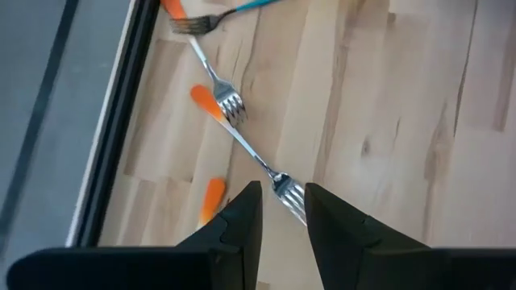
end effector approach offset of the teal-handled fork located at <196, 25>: 9.8 inches
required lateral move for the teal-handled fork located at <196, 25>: Left
